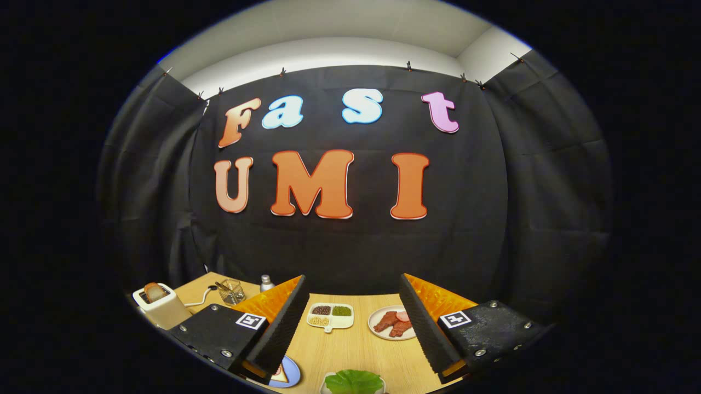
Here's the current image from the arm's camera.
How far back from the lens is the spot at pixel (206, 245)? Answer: Around 85.3 cm.
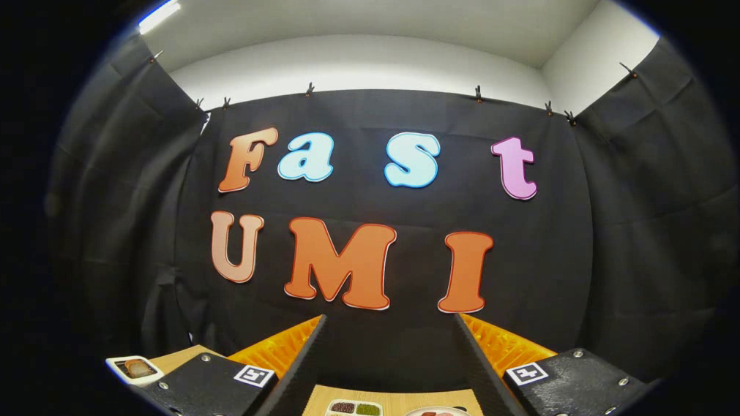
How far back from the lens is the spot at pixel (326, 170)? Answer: Around 82.8 cm.
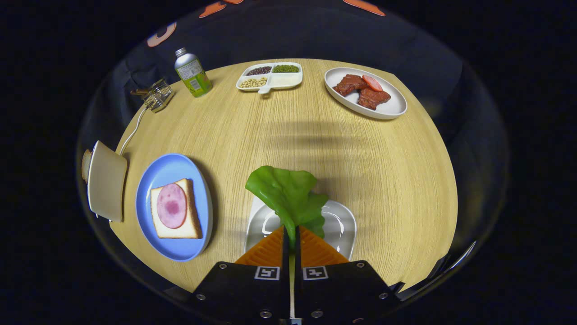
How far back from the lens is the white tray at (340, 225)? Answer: Around 17.4 cm.
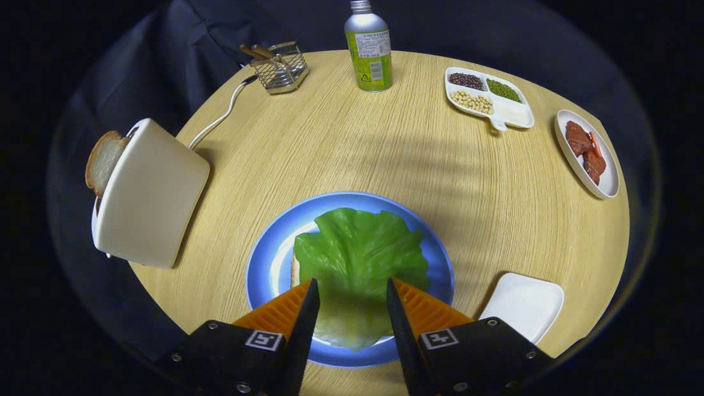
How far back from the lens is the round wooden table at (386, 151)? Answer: Around 26.3 cm.
